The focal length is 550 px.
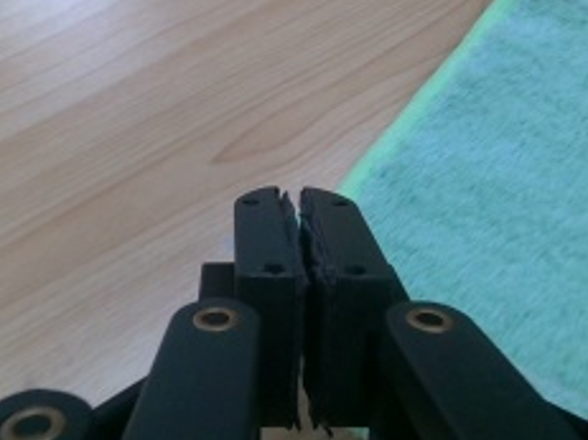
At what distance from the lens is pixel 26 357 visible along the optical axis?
0.14m

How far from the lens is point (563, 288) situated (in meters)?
0.17

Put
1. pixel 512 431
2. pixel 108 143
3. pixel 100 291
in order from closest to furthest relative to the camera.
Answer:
pixel 512 431 < pixel 100 291 < pixel 108 143

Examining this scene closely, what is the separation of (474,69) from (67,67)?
145 millimetres

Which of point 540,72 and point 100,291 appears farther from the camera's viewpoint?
point 540,72

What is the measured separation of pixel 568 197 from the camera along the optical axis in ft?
0.61

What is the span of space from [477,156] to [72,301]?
5.35 inches

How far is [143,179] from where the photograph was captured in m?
0.17

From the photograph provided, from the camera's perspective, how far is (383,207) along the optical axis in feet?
0.58

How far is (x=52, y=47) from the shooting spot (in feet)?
0.64

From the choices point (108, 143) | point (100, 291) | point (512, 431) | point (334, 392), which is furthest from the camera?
point (108, 143)

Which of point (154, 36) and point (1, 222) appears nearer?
point (1, 222)

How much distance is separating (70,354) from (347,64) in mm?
136

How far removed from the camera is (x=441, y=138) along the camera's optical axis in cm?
19.1

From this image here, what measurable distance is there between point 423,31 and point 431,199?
0.07 metres

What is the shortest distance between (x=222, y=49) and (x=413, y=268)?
0.340ft

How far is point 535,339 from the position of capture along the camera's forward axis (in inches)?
6.31

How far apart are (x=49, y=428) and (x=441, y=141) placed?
0.523ft

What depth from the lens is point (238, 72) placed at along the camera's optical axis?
19.7cm

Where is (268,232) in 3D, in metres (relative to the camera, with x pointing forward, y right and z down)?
(0.102, -0.005, 0.002)

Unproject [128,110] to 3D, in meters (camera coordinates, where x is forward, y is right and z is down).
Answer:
(0.184, -0.056, -0.037)

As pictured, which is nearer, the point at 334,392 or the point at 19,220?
the point at 334,392

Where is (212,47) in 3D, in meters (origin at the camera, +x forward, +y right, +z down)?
(0.201, -0.030, -0.063)
